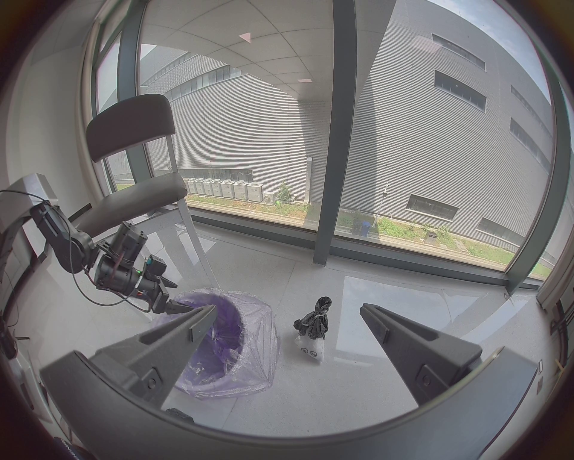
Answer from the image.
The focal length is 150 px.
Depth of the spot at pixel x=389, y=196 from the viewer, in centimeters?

It's 57.2 cm away.

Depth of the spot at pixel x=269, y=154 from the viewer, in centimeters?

It's 65.3 cm away.

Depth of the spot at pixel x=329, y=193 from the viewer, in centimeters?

It's 50.2 cm away.

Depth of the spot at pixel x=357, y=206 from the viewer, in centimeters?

It's 66.5 cm away.

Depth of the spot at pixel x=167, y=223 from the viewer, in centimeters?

It's 36.4 cm away.

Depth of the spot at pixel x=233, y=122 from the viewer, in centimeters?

It's 61.1 cm away.

